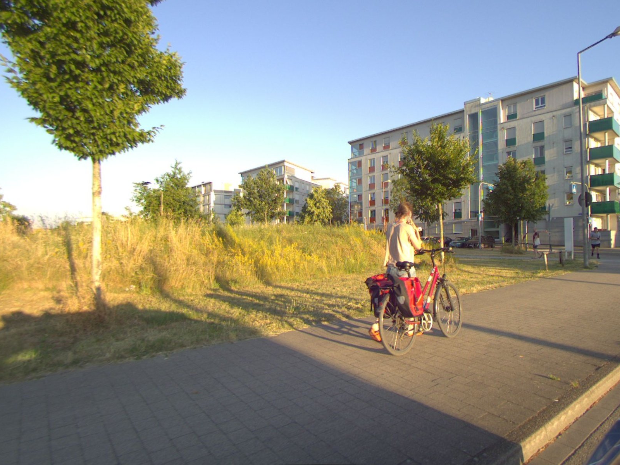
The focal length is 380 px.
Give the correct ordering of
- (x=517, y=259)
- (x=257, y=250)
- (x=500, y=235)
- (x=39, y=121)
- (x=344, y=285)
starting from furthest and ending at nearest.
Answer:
(x=500, y=235)
(x=517, y=259)
(x=257, y=250)
(x=344, y=285)
(x=39, y=121)

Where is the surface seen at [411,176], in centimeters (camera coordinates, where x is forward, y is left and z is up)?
(1462, -390, 208)

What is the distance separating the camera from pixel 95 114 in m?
4.89

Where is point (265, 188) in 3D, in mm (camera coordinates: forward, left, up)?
(30441, 3474, 3355)

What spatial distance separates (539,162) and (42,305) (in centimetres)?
5024

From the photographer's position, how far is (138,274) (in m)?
8.55

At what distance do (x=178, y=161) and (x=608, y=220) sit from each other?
46627mm

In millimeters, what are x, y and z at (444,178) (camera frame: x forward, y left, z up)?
(13314, -4717, 1802)

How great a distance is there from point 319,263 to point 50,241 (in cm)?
695

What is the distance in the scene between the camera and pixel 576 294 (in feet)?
26.6

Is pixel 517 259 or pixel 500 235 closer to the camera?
pixel 517 259

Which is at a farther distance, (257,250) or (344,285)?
(257,250)

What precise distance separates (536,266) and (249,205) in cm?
1964

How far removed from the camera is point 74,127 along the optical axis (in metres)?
4.98

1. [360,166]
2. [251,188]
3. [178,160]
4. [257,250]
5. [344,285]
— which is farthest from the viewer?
[360,166]

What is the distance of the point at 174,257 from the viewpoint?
993 centimetres

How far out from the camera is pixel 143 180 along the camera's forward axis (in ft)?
71.7

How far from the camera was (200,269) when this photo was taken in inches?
372

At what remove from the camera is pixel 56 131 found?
508 centimetres

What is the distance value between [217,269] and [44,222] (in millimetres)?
4550

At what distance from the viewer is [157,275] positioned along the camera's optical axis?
28.5ft

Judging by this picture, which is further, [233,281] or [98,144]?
[233,281]

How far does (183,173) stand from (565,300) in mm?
32233
